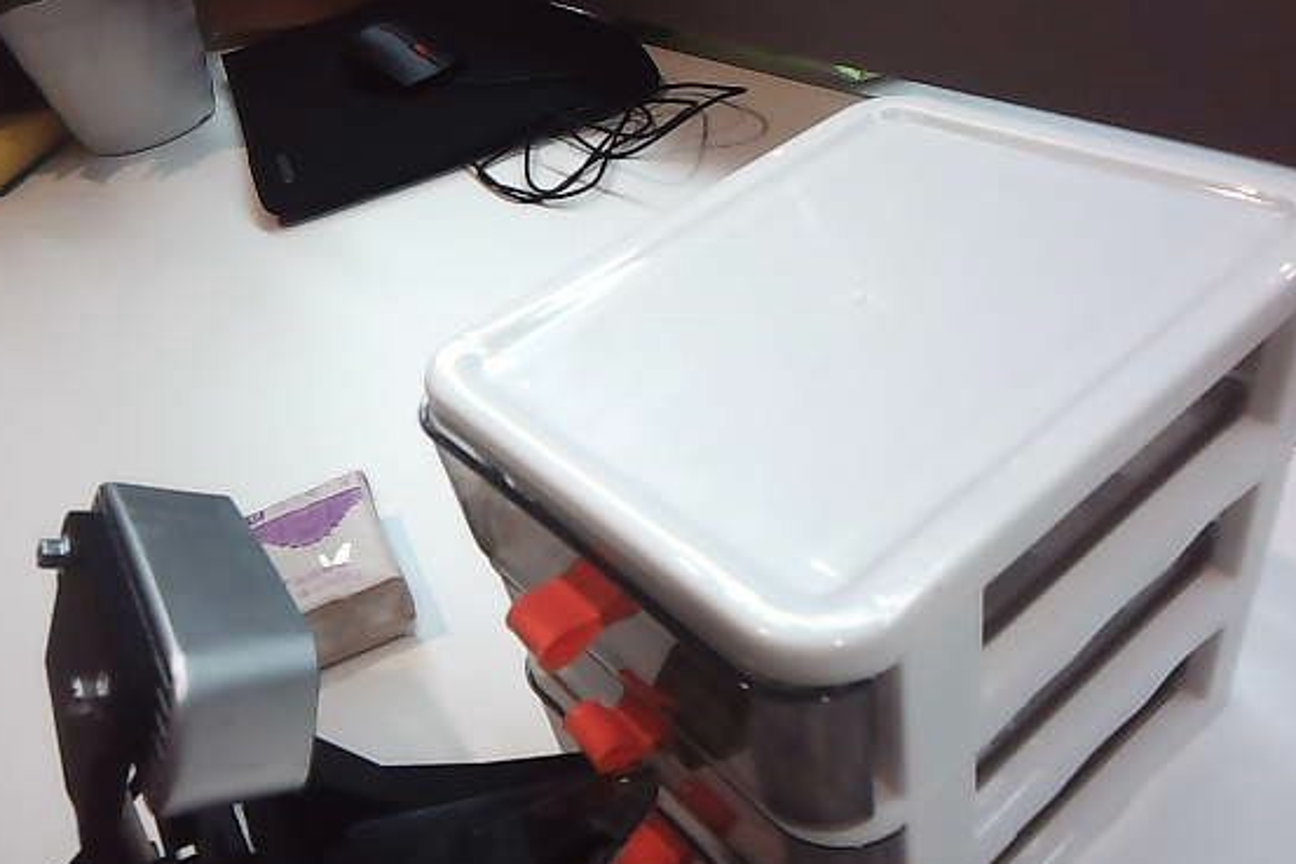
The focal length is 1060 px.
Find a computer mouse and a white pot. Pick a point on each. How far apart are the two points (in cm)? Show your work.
Computer mouse: at (387, 48), depth ≈ 79.6 cm
White pot: at (116, 59), depth ≈ 81.3 cm
Offset across the image ≈ 20.9 cm
Depth offset = 81.3 - 79.6 = 1.7 cm
Total distance = √(offset across the image² + depth offset²) = √(20.9² + 1.7²) = 21.0 cm
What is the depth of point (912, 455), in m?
0.191
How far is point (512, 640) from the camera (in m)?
0.390
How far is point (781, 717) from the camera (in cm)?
17.8
